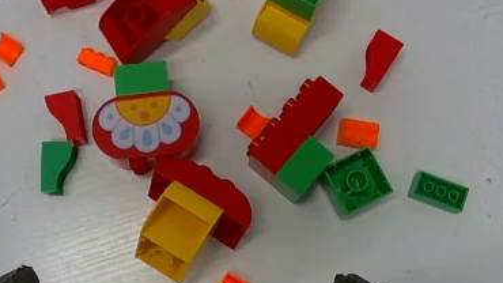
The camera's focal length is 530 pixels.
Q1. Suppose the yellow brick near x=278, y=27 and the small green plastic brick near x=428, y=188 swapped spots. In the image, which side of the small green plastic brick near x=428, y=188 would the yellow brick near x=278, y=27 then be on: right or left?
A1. right

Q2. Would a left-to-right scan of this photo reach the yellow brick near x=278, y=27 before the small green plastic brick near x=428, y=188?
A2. yes

